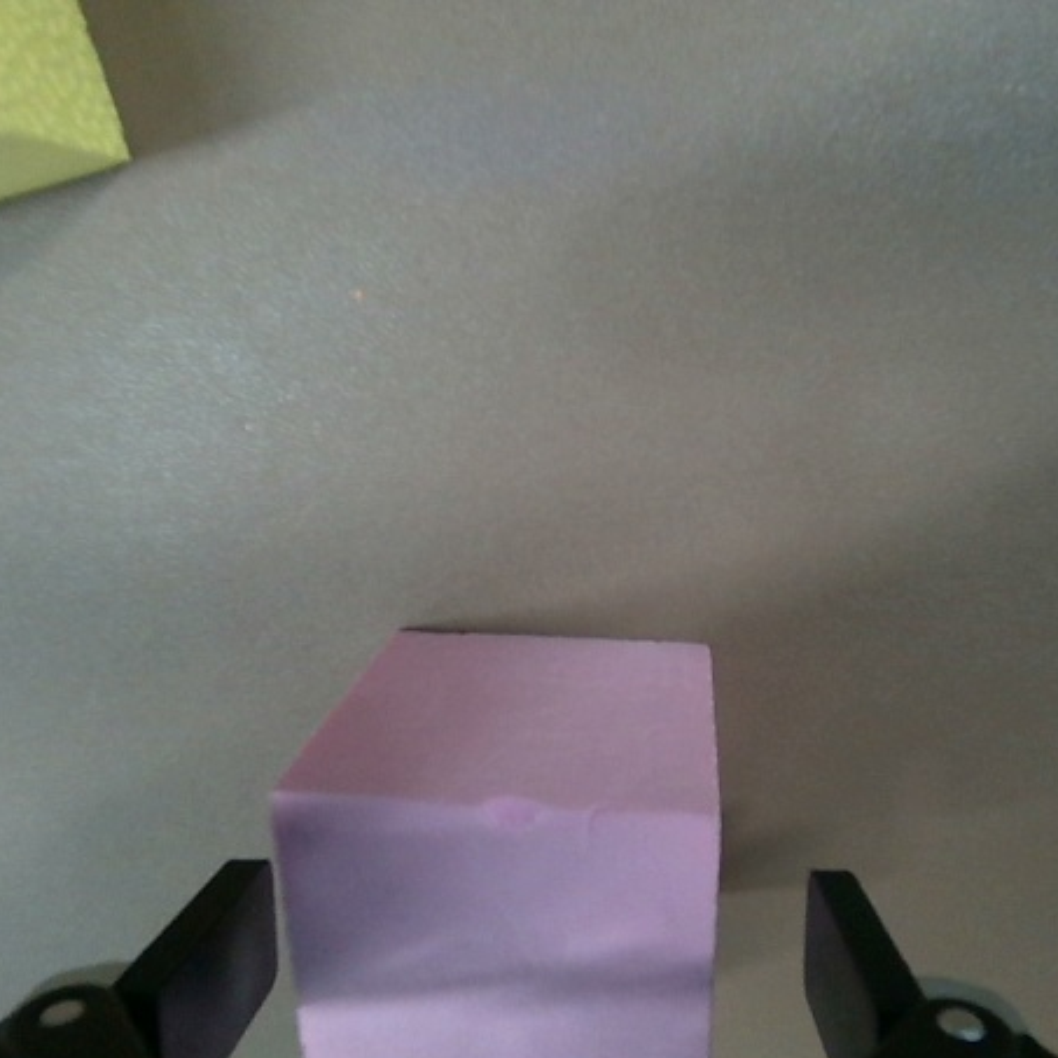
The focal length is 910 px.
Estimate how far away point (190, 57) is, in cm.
14.9
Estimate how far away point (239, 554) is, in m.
0.177
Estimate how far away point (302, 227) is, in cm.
15.7
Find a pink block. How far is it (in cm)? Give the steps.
Pixel: (500, 816)
Endpoints: (281, 876), (715, 876)
Span in pixels = 715 - 281 = 434 px
Actual span ≈ 6.0 cm
Depth = focal length · actual span / span in pixels = 910 · 6.0 / 434 = 12.6 cm
